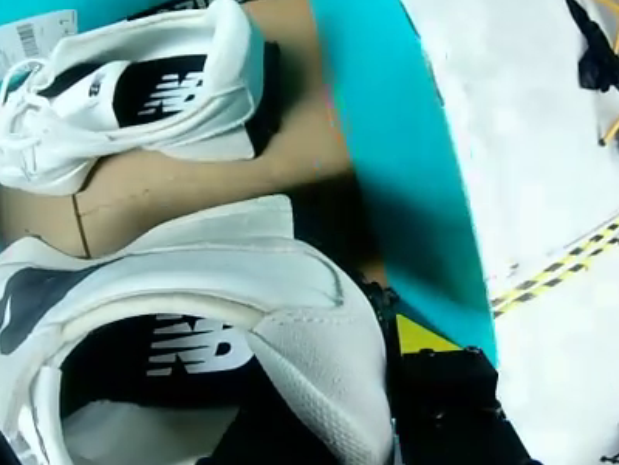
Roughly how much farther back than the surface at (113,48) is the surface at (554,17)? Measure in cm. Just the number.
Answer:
84.2
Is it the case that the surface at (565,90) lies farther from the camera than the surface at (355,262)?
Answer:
yes
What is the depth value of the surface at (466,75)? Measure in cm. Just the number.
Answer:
102.0
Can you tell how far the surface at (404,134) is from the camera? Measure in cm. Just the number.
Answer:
14.1
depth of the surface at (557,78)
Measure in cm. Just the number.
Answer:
104.2
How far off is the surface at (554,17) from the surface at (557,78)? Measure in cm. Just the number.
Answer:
36.9
